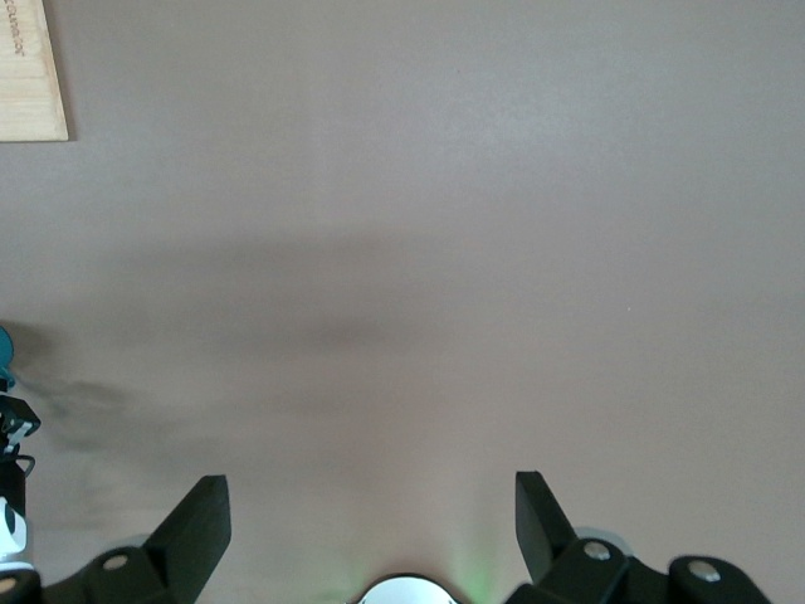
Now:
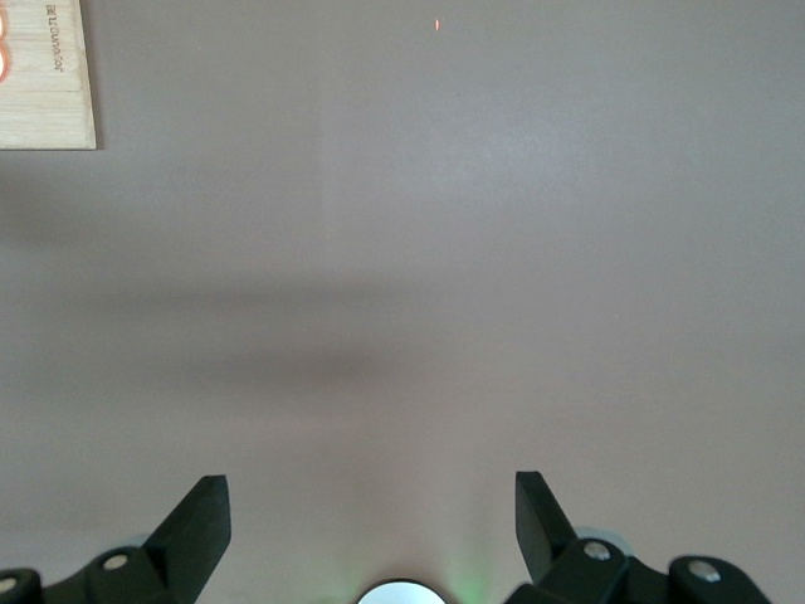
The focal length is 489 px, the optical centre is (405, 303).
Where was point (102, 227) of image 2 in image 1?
[81, 224]
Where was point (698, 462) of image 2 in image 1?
[711, 455]
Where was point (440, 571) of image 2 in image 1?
[446, 565]
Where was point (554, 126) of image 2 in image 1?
[562, 105]
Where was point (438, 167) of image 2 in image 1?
[437, 153]
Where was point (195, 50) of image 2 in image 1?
[168, 29]
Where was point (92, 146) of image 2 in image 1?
[63, 137]
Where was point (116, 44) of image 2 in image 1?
[81, 23]
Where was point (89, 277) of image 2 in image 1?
[72, 277]
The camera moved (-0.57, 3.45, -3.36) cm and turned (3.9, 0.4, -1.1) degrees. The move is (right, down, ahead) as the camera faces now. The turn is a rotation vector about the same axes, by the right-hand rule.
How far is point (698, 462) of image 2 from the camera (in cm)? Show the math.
Match in image 1: (711, 455)
Lens distortion: small
Without the rotation = (711, 455) rotated by (-3.9, -0.4, 1.1) degrees = (710, 498)
Disparity in y = 498 - 462 = 36 px
Pixels from centre = 498 - 303 = 195 px
Depth = (focal length * move down - pixels from centre * move ahead) / disparity = (489 * 3.45 - 195 * (-3.36)) / 36 = (1687.05 - (-655.2)) / 36 = 2342.25 / 36 = 65.1 cm
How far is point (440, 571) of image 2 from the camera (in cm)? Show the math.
Match in image 1: (446, 565)
Lens distortion: small
Without the rotation = (446, 565) rotated by (-3.9, -0.4, 1.1) degrees = (439, 610)
Disparity in y = 610 - 571 = 39 px
Pixels from centre = 610 - 303 = 307 px
Depth = (focal length * move down - pixels from centre * move ahead) / disparity = (489 * 3.45 - 307 * (-3.36)) / 39 = (1687.05 - (-1031.52)) / 39 = 2718.57 / 39 = 69.7 cm
